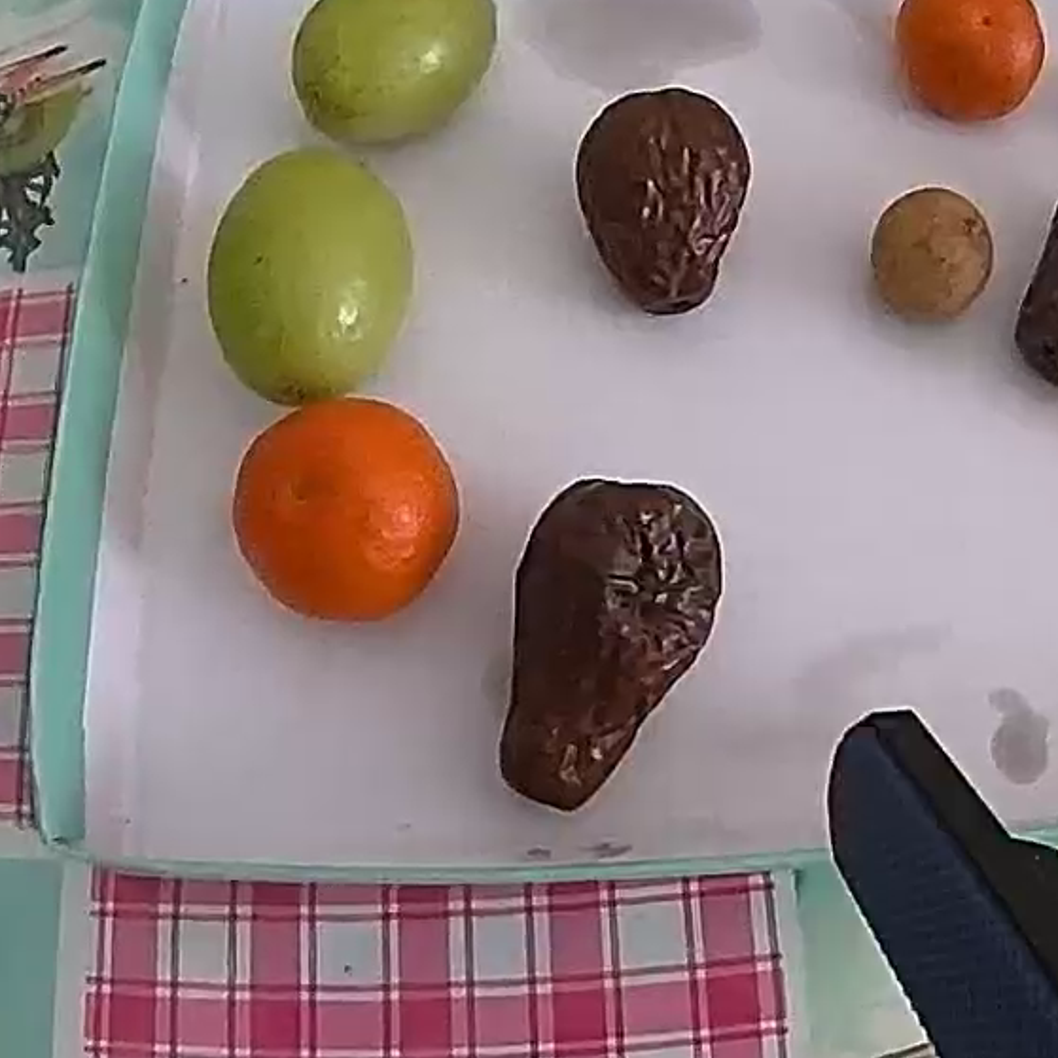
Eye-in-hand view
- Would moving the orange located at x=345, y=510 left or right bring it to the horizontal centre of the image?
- right
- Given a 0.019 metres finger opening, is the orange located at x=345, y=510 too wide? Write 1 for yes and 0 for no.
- 1
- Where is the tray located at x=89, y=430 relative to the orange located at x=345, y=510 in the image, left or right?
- left
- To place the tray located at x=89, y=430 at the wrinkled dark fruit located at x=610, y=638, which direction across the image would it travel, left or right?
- right
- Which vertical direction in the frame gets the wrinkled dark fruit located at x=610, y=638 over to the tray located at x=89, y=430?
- up
